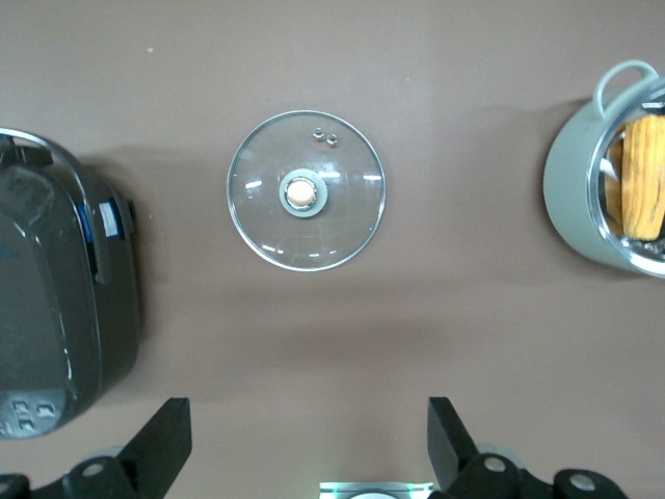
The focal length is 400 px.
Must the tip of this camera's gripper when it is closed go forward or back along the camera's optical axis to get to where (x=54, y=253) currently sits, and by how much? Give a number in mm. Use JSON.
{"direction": "forward", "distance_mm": 301}

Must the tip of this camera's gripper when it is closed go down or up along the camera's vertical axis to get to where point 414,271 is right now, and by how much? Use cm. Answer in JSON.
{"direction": "up", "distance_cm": 3.5}

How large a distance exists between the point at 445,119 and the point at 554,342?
0.39m

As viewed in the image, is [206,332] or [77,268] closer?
[77,268]

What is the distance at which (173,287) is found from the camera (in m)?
0.65

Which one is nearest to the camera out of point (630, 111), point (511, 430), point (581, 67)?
point (630, 111)

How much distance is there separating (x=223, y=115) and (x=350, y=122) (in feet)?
0.62

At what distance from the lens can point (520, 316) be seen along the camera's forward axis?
0.63 meters

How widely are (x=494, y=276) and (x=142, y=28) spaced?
64.0 cm

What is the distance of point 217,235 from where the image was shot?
0.63 meters

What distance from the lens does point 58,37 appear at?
590 millimetres

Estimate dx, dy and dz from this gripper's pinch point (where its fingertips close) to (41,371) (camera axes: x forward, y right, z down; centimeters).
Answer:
(30.9, -33.9, 7.7)

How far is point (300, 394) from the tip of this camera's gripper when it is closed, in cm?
53.3

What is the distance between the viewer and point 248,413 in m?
0.68

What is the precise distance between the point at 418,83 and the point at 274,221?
0.29 m

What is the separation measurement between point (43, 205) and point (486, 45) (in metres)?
0.62

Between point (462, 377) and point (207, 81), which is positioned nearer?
point (207, 81)

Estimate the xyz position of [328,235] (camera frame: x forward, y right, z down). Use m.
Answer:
(0.621, -0.011, -0.028)

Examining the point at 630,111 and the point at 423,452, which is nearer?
the point at 630,111

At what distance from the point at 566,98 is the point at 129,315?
710 mm

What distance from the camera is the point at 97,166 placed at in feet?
2.03

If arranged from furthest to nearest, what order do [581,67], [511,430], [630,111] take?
1. [511,430]
2. [581,67]
3. [630,111]

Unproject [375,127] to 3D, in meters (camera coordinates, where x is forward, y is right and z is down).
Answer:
(0.591, 0.059, -0.186)

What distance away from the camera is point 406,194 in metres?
0.61

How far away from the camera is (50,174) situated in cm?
48.9

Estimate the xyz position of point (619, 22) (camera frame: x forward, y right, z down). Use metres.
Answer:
(0.553, 0.392, -0.320)

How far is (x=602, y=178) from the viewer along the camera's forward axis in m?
0.54
